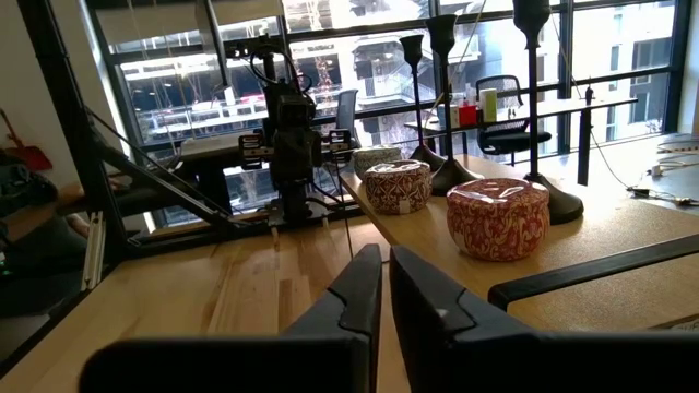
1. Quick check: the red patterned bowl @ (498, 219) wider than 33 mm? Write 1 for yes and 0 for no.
1
